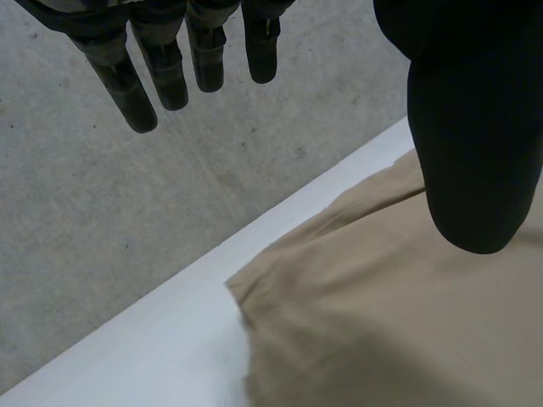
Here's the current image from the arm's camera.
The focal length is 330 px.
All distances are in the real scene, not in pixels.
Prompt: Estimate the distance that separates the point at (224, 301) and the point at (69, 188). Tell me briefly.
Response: They're about 36 centimetres apart.

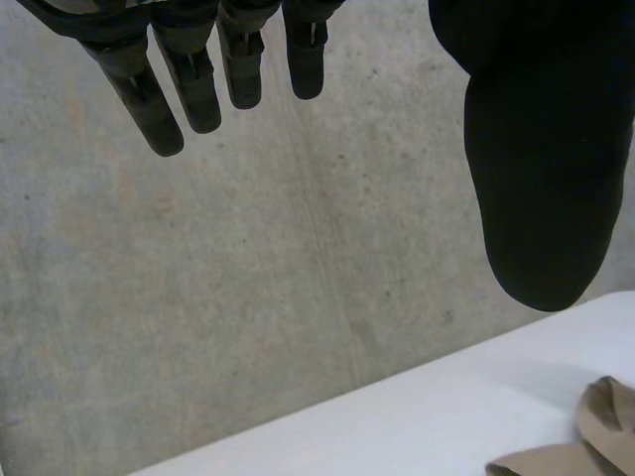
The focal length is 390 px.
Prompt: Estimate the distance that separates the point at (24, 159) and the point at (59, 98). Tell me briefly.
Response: They're about 11 centimetres apart.

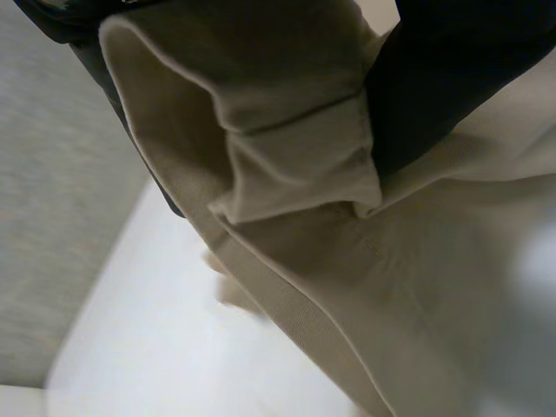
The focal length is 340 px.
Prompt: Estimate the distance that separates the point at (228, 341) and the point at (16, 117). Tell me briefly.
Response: They're about 54 centimetres apart.

